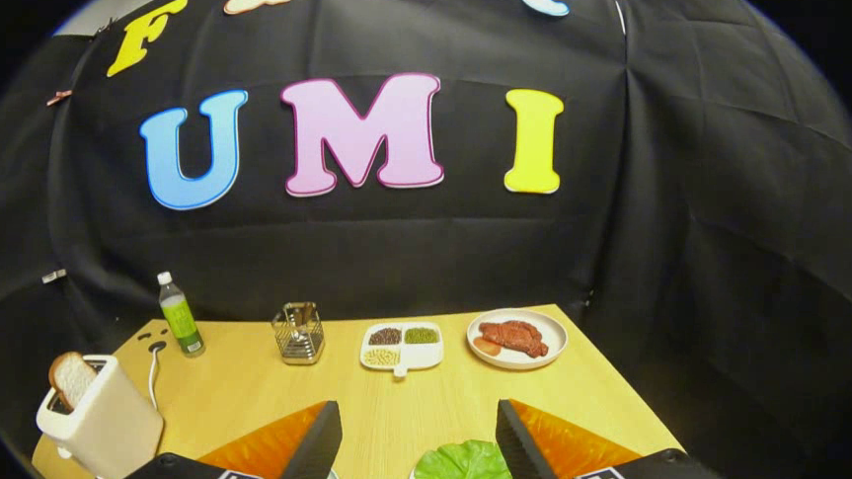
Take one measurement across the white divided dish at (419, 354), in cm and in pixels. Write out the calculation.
Actual span ≈ 16.6 cm
Opposite edges: (360, 349), (443, 349)
Span in the image = 443 − 360 = 83 px
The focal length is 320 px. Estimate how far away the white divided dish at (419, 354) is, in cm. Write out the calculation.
Distance = focal length × actual span / span in the image = 320 × 16.6 / 83 = 64.0 cm
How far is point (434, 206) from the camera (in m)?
0.753
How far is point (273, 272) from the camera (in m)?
0.753
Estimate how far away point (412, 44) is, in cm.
58.0
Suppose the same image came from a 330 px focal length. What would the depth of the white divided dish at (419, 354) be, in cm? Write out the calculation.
Distance = focal length × actual span / span in the image = 330 × 16.6 / 83 = 66.0 cm
